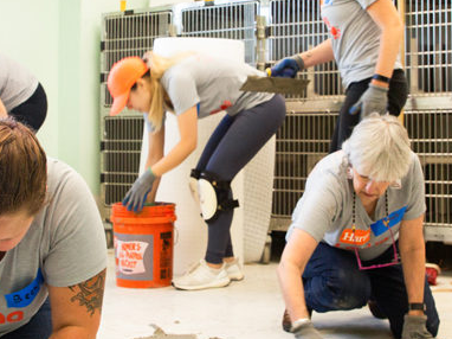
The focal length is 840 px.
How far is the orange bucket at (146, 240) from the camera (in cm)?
367.4
